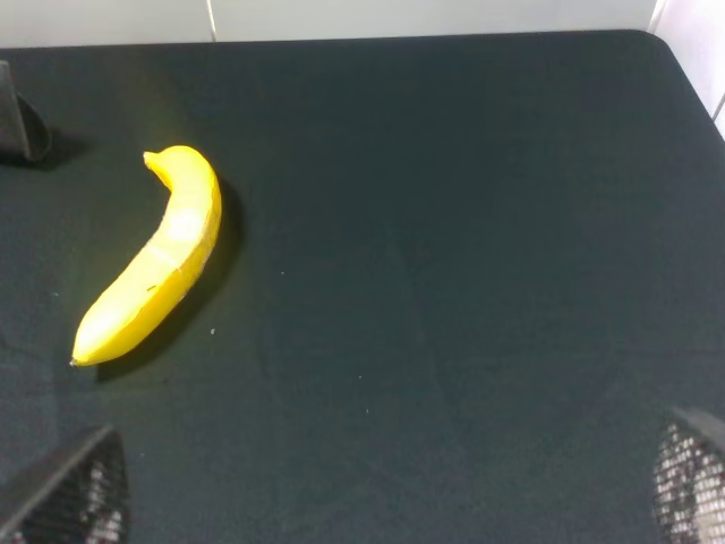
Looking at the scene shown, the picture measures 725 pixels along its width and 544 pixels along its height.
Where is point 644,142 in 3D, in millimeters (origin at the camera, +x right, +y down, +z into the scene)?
(229, -108, 556)

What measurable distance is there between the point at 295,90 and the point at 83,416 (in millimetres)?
323

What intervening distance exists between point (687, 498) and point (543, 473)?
0.934 ft

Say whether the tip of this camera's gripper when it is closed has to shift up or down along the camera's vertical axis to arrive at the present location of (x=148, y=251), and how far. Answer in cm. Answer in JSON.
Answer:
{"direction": "up", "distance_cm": 4.7}

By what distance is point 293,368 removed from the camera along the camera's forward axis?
416mm

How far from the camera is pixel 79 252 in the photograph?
46.6cm

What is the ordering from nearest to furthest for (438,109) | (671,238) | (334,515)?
(334,515)
(671,238)
(438,109)

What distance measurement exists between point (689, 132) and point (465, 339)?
289mm

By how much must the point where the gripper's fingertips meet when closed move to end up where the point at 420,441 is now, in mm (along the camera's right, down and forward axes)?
(30, 63, 270)

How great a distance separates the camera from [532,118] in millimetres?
571

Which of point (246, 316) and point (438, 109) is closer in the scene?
point (246, 316)

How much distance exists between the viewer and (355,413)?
0.399 metres

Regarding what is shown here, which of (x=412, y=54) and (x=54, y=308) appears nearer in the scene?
(x=54, y=308)

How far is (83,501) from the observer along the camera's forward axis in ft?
0.322

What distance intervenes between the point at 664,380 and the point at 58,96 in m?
0.502

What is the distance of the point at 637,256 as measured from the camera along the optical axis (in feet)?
1.575

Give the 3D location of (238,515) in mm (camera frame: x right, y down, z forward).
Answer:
(-64, 125, 360)

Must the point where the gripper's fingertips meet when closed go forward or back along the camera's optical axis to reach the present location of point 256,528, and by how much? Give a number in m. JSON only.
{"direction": "forward", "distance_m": 0.237}

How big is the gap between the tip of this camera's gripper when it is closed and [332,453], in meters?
0.273

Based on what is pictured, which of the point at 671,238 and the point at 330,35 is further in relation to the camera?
the point at 330,35

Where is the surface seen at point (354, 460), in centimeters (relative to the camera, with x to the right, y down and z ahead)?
(-0.3, 10.3, 38.1)

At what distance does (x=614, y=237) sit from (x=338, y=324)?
0.212 meters

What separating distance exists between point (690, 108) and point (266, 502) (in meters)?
0.476

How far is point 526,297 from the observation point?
1.493 feet

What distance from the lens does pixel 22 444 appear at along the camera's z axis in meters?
0.380

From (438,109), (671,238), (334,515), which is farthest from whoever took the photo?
(438,109)

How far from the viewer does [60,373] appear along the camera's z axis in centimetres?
40.9
